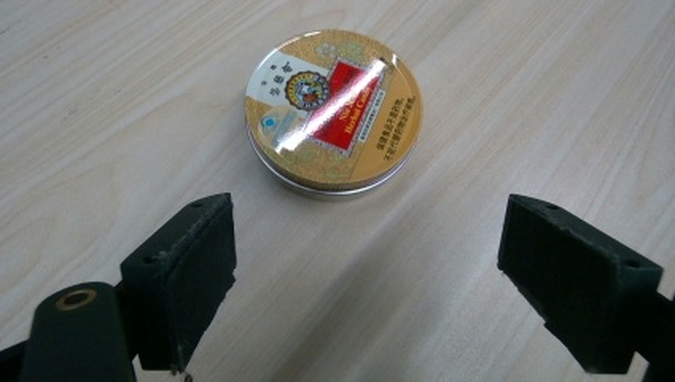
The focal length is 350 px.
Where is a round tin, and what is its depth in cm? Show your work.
Position in the image: (333, 99)
Edge pixels: (245, 112), (421, 112)
Size in pixels = 421 − 245 = 176 px
Physical size ≈ 6.8 cm
Depth = focal length × physical size / size in pixels = 350 × 6.8 / 176 = 13.5 cm
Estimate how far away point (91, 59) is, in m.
0.162
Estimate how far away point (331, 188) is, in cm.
12.9
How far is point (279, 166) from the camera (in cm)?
12.6
